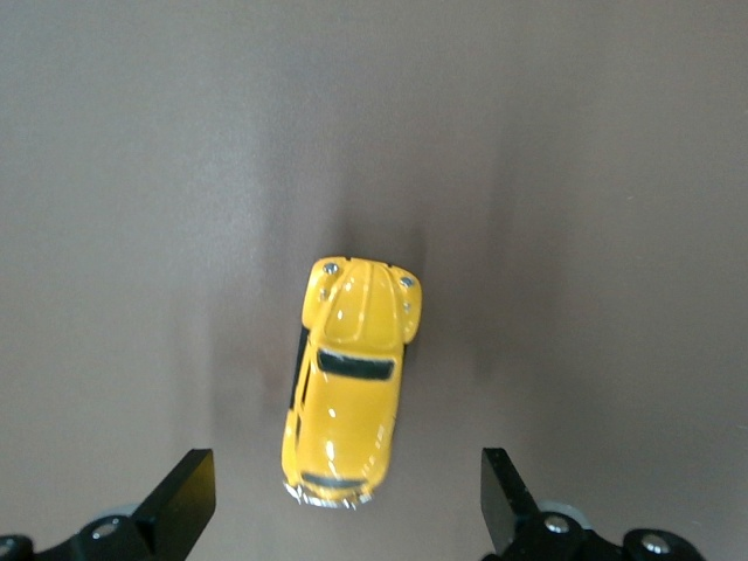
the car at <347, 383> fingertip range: 2.6 centimeters
